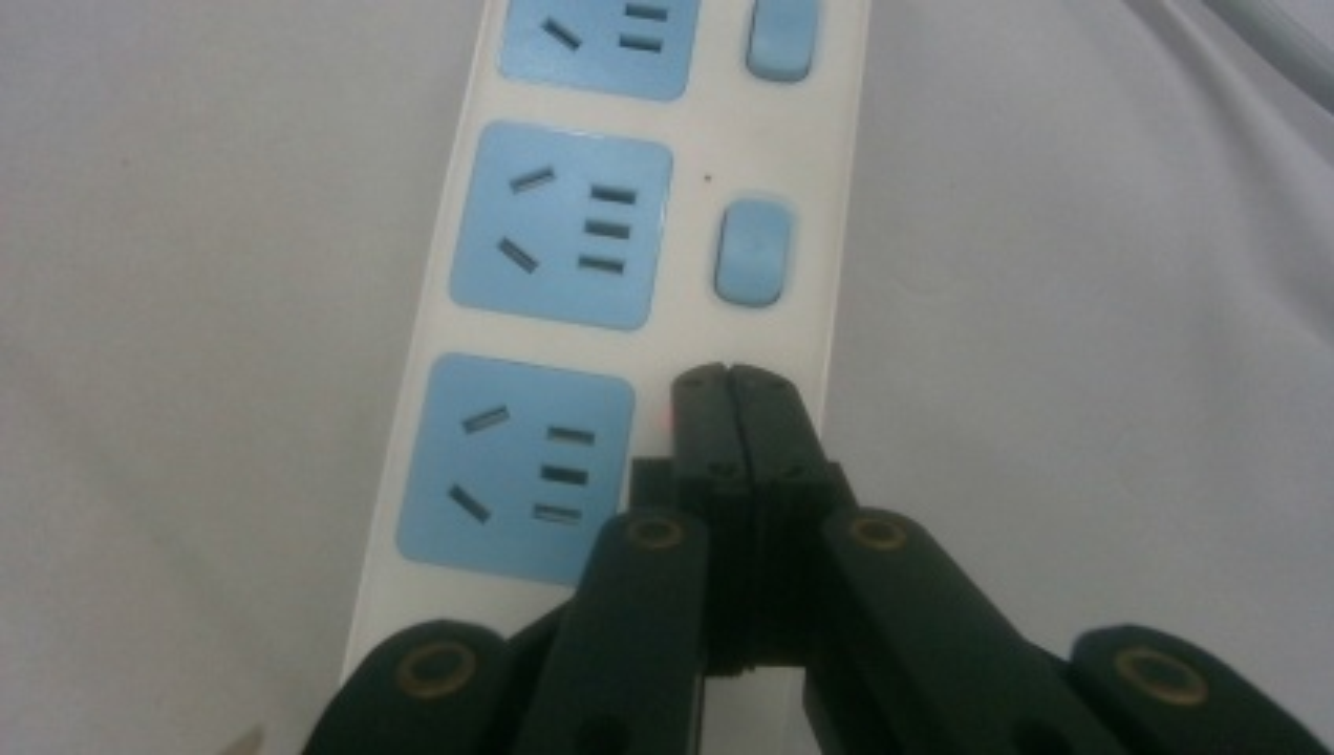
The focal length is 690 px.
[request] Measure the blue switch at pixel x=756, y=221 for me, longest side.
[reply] 0.019 metres
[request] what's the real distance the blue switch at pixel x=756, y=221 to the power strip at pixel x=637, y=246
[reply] 0.021 metres
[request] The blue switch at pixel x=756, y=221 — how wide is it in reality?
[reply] 0.011 metres
